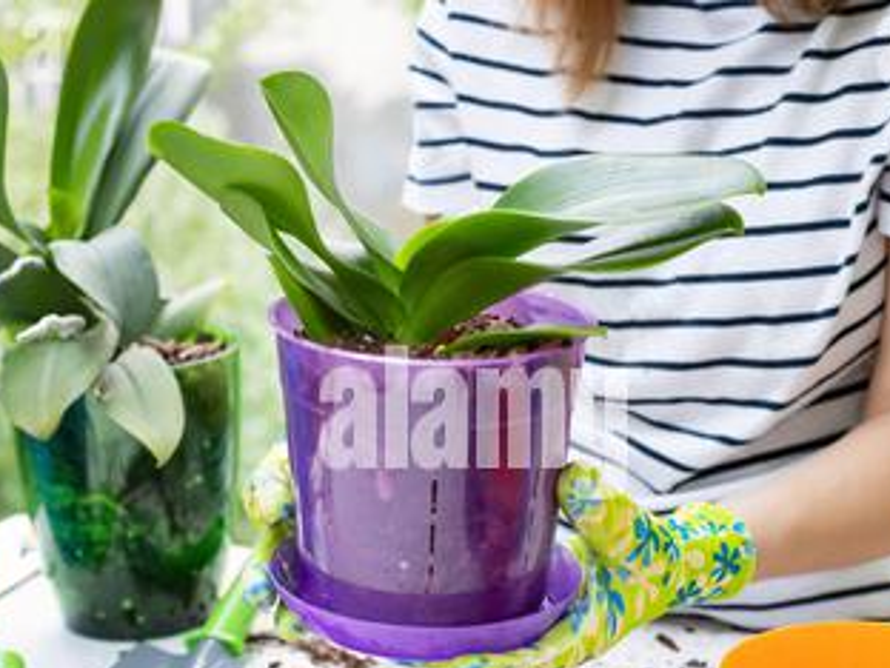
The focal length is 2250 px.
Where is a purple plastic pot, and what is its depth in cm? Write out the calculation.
Position in the image: (429, 472)
Edge pixels: (352, 615), (523, 295)
Size in the image = √((523 - 352)² + (615 - 295)²) = 363 px
Actual size ≈ 16.8 cm
Distance from the camera = focal length × actual size / size in the image = 2250 × 16.8 / 363 = 104.1 cm
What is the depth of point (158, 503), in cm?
129.9
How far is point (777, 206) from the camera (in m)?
1.332
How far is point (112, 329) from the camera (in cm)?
125.6
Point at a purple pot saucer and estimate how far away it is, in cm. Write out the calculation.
Position in the image: (432, 635)
Edge pixels: (300, 618), (560, 618)
Size in the image = 560 - 300 = 260 px
Actual size ≈ 12.3 cm
Distance from the camera = focal length × actual size / size in the image = 2250 × 12.3 / 260 = 106.4 cm
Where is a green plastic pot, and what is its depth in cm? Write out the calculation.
Position in the image: (138, 509)
Edge pixels: (84, 632), (221, 338)
Size in the image = √((221 - 84)² + (632 - 338)²) = 324 px
Actual size ≈ 18.8 cm
Distance from the camera = focal length × actual size / size in the image = 2250 × 18.8 / 324 = 130.6 cm
